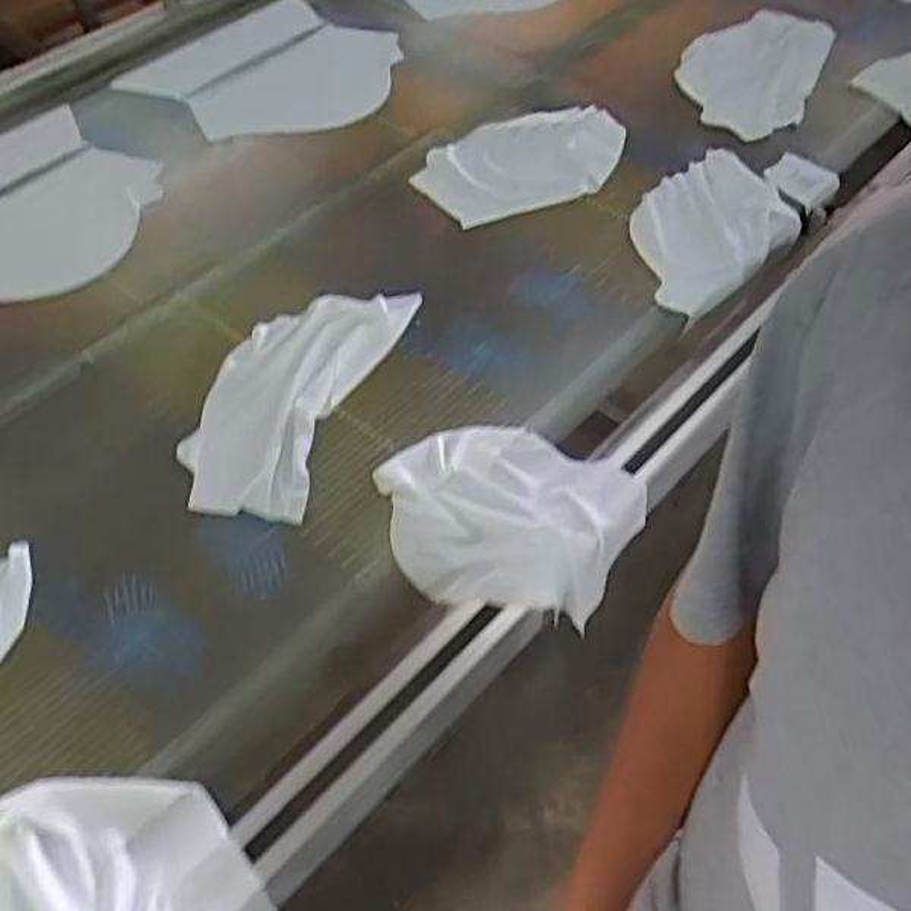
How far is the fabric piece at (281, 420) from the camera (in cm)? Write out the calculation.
Edges: (188, 508), (421, 296)
True size ≈ 36.6 cm
Size in pixels = sqrt((421 - 188)^2 + (508 - 296)^2) = 315 px
Focal length ≈ 880 px
Depth = focal length * true size / size in pixels = 880 * 36.6 / 315 = 102.2 cm
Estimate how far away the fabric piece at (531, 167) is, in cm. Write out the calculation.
Edges: (415, 189), (625, 129)
True size ≈ 32.2 cm
Size in pixels = sqrt((625 - 415)^2 + (189 - 129)^2) = 218 px
Depth = focal length * true size / size in pixels = 880 * 32.2 / 218 = 130.0 cm
